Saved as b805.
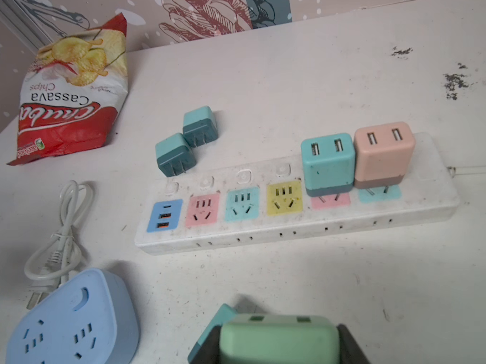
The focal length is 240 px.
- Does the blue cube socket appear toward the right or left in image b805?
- right
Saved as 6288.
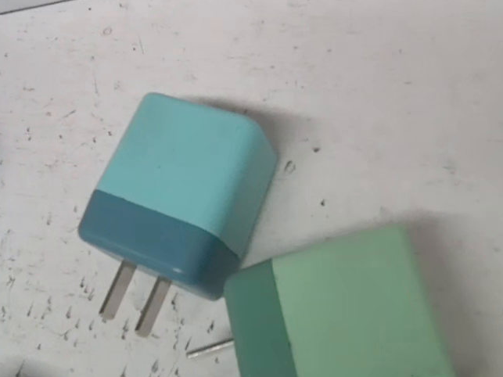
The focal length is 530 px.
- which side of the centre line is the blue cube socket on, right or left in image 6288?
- left
